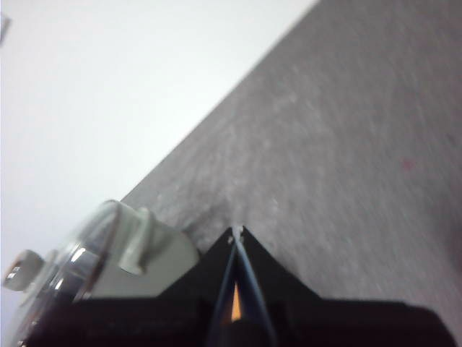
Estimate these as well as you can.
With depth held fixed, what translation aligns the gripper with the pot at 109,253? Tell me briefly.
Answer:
The offset is 129mm to the left and 124mm down.
